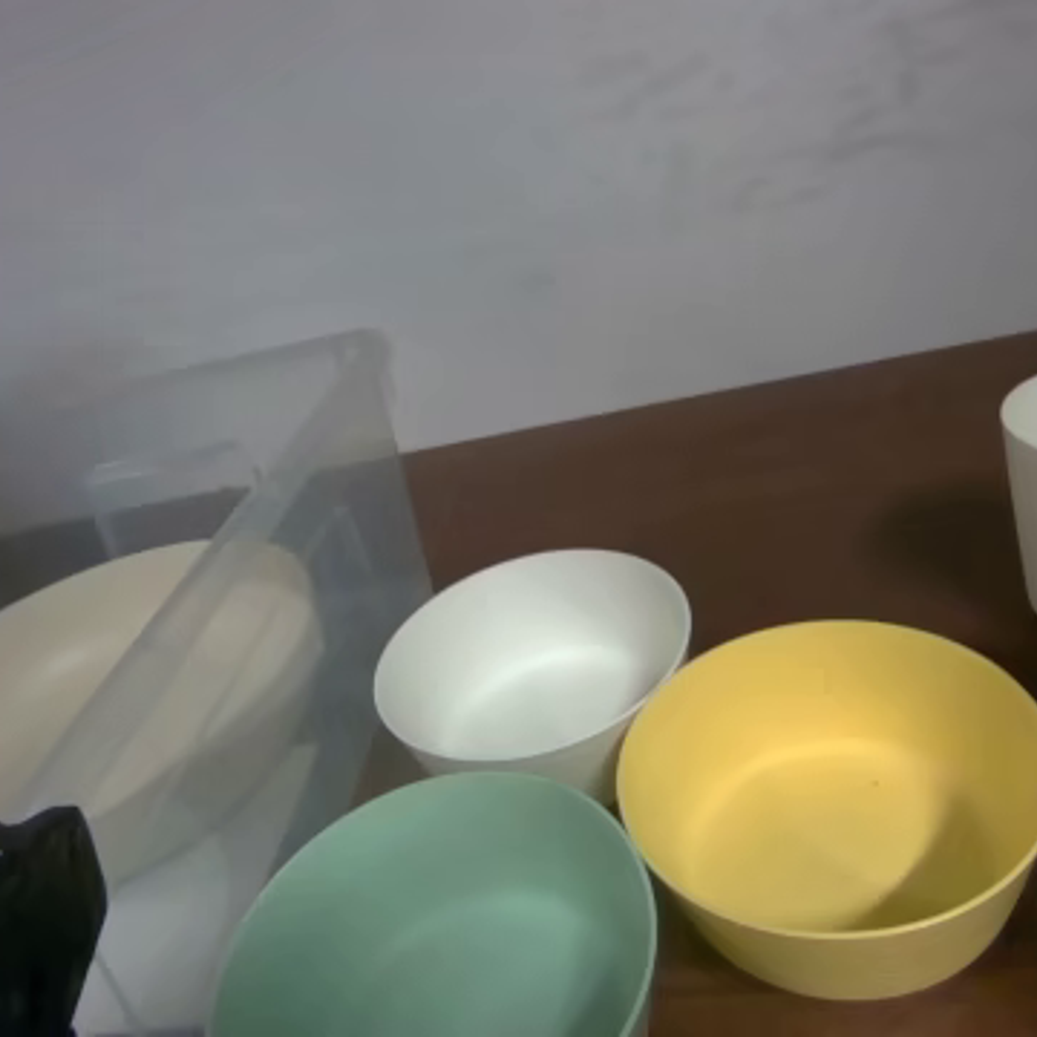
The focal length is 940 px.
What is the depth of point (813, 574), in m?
0.422
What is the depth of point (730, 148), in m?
0.538
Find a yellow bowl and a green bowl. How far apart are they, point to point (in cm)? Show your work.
Yellow bowl: pixel (839, 761), depth ≈ 31.6 cm
Green bowl: pixel (450, 923), depth ≈ 29.6 cm
Gap in the image plane ≈ 13.8 cm
Depth gap = 31.6 - 29.6 = 2.0 cm
Total distance = √(gap in the image plane² + depth gap²) = √(13.8² + 2.0²) = 13.9 cm
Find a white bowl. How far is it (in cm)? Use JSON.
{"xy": [519, 672], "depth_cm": 40.0}
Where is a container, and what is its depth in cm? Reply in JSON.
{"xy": [226, 456], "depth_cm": 44.5}
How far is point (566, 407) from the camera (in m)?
0.628
